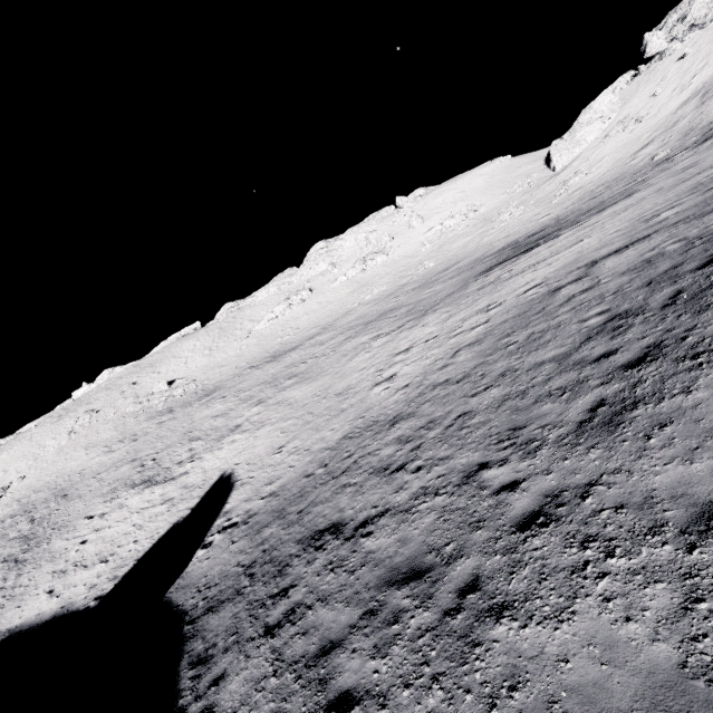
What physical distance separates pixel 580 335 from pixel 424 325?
47.3ft

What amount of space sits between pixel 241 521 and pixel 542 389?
1349 centimetres

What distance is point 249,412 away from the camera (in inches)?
1217

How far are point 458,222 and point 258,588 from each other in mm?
60183

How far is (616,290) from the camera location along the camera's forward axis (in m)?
10.9

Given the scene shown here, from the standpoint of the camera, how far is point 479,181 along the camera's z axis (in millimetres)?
67753

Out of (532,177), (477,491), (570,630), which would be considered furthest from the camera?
(532,177)

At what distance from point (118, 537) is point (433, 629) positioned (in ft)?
78.7

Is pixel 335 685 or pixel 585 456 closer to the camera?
pixel 335 685

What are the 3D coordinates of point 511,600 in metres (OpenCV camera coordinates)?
(2.00, 3.15, 4.61)

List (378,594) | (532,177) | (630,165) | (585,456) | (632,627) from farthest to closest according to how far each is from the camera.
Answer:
(532,177) → (630,165) → (378,594) → (585,456) → (632,627)

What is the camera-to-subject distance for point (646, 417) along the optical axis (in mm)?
5771

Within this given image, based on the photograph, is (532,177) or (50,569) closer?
(50,569)

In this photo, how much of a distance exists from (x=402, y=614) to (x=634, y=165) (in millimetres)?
48442

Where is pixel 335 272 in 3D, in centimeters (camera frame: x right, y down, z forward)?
(-412, -1642, 6978)

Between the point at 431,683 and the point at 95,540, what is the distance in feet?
86.7

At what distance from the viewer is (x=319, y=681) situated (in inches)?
220

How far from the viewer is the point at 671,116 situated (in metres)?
38.9

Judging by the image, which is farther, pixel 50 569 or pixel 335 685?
pixel 50 569

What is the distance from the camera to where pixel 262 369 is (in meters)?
43.9

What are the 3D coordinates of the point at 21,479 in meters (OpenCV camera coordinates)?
(-42.23, 15.45, 45.18)

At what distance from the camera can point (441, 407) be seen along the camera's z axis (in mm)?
12077

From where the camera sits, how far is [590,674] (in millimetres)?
3441
